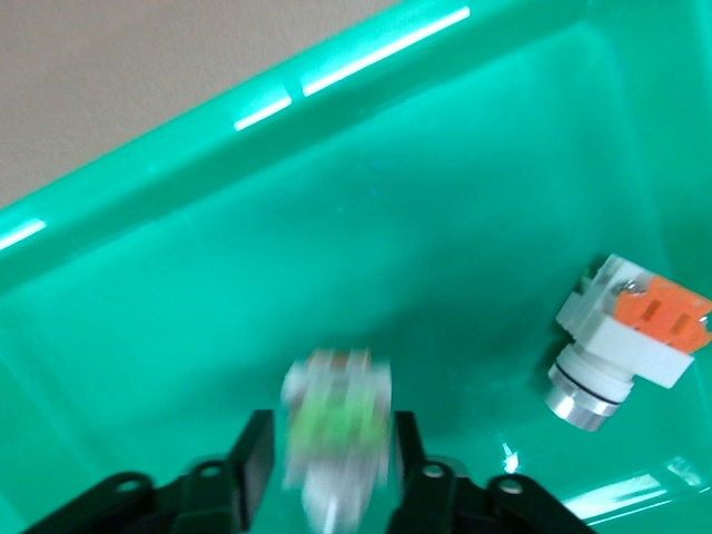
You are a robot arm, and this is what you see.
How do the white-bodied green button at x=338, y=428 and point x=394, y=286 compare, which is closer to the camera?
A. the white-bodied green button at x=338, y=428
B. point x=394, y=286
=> A
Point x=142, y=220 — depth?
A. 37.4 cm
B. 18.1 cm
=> B
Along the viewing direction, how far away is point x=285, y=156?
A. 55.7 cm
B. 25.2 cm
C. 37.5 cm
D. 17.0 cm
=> D
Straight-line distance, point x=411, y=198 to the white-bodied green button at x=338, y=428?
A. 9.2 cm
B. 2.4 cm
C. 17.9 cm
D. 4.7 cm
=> A
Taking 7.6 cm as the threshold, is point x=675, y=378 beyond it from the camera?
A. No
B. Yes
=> B
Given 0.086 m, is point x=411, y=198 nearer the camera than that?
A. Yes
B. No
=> B
